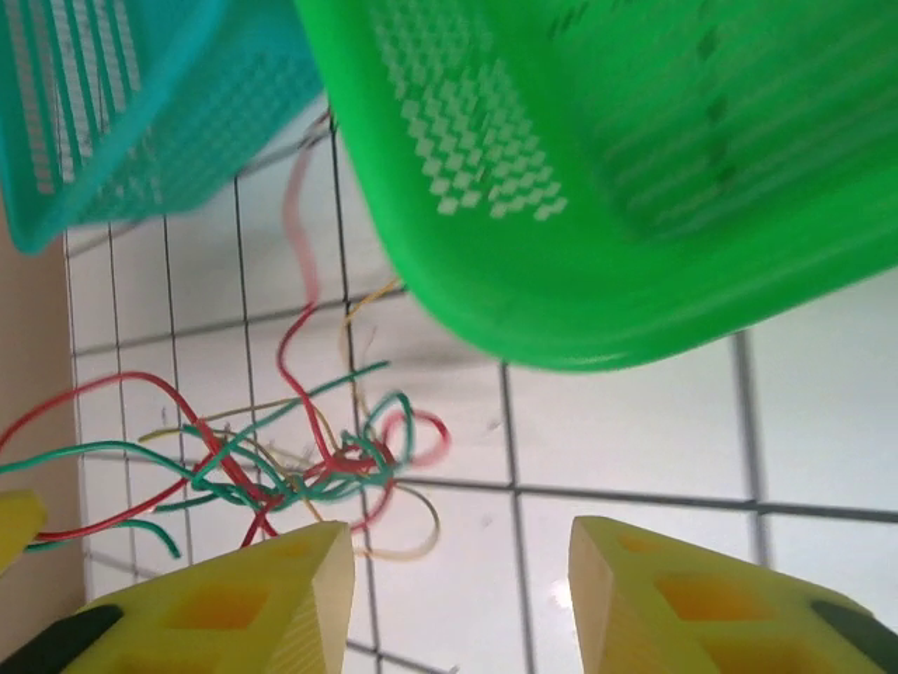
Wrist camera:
Compared with the spot now at the image centre, does the green basket at [606, 183] slip out of the picture earlier or later when the camera turns right?
later
If only the right half of the picture were blacked out, would the green basket at [606, 183] be mostly blacked out too?
yes
